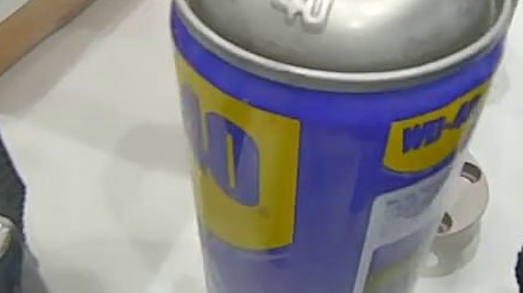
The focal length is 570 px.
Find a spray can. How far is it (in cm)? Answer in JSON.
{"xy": [336, 24], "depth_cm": 8.9}
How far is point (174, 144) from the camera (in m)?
0.282
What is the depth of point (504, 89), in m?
0.313
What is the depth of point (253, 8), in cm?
9.2
